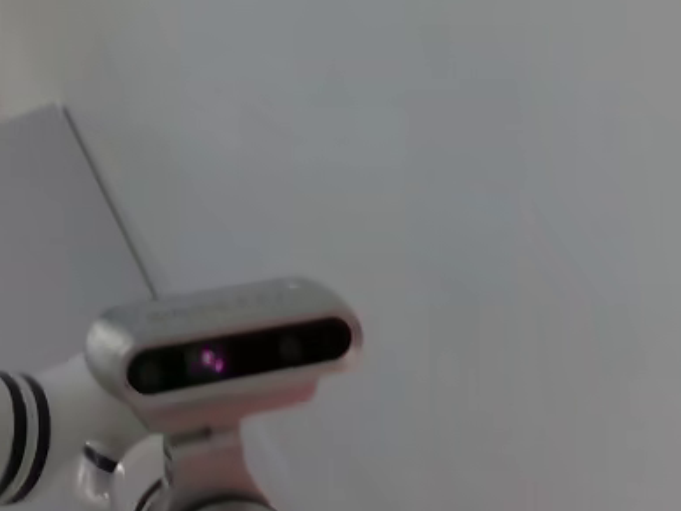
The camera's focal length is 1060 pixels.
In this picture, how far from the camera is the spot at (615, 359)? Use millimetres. 784mm.
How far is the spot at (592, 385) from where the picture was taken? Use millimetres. 812mm.
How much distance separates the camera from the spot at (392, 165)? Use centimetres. 93.4cm.
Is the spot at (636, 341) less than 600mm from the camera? No.
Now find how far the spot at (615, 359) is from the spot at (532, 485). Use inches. 7.1in.
